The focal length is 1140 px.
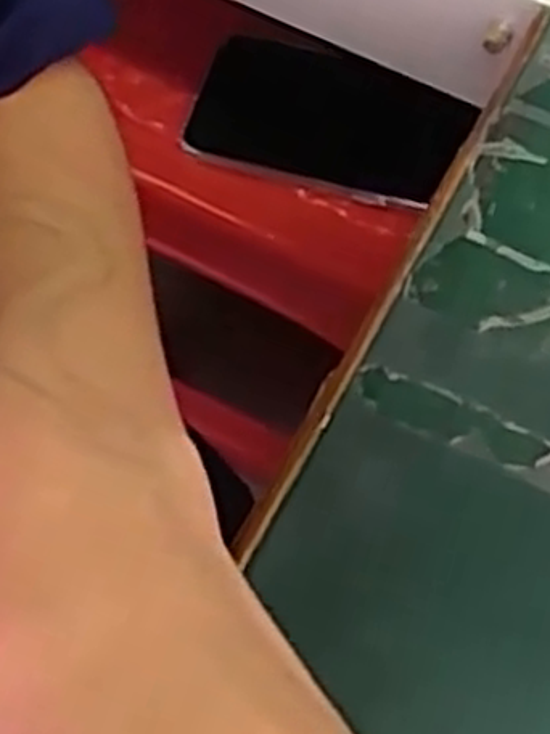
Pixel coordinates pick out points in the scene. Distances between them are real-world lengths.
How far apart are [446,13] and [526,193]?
0.225 ft

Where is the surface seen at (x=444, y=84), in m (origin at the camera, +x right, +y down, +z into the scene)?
(0.049, -0.082, 0.321)

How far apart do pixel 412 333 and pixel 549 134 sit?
0.059m

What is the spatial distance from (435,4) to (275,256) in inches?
11.63

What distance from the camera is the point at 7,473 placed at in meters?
0.205

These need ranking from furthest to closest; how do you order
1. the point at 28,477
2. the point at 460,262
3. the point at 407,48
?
the point at 407,48 → the point at 460,262 → the point at 28,477

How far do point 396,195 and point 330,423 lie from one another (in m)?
0.330

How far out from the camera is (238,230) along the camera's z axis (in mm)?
583

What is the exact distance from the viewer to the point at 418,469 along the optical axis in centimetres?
23.7

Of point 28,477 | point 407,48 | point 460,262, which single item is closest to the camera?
point 28,477

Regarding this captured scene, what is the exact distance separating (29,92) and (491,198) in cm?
13.1

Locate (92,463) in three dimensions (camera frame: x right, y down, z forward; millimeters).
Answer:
(-31, 16, 205)

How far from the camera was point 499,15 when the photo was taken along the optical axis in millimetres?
283

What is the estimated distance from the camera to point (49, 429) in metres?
0.209

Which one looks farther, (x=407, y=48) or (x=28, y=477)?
(x=407, y=48)

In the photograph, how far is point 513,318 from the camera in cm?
24.4

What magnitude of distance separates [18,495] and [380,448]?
0.074 m

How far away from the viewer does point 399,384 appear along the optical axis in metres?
0.243

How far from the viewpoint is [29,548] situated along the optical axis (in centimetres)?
19.5

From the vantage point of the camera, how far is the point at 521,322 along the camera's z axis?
0.801ft

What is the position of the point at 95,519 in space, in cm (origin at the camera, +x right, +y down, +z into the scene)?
(-2.8, 2.4, 19.5)
